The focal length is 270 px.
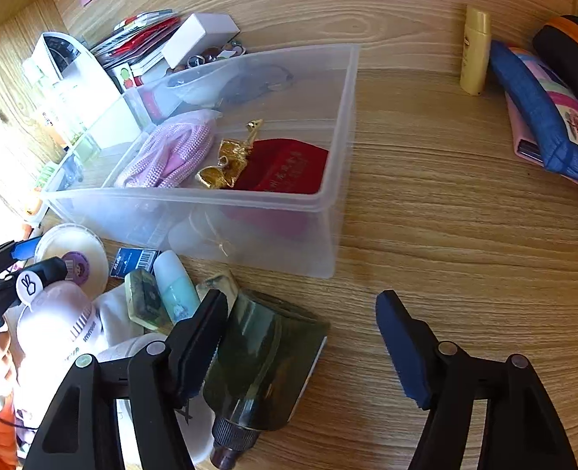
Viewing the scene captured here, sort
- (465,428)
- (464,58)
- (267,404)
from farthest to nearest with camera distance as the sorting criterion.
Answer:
(464,58) > (267,404) > (465,428)

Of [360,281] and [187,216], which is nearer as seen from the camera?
[187,216]

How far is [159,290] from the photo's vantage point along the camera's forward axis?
0.506 ft

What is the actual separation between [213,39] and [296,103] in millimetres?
148

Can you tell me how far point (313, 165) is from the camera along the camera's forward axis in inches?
7.11

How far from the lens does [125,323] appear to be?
134 mm

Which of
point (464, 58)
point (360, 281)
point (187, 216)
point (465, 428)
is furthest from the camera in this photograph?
point (464, 58)

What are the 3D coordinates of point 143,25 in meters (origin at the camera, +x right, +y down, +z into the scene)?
(-0.178, -0.246, 0.207)

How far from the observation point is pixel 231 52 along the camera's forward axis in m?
0.249

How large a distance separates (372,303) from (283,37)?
1.047 ft

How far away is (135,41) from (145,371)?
32.0cm

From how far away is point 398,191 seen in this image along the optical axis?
0.167 m

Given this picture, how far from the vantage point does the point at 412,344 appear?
73mm

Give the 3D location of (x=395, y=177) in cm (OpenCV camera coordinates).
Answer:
(7.5, -4.0, 17.4)

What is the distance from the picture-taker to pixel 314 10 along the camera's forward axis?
0.228 m

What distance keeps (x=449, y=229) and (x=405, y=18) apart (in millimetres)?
249

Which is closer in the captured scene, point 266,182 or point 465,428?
point 465,428

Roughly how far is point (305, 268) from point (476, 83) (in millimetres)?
264

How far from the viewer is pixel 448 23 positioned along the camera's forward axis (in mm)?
186

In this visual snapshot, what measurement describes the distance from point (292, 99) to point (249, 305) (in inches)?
7.45

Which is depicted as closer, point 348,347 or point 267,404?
point 267,404

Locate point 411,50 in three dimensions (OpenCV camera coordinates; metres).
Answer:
(0.142, -0.218, 0.235)

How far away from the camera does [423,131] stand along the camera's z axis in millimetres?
194
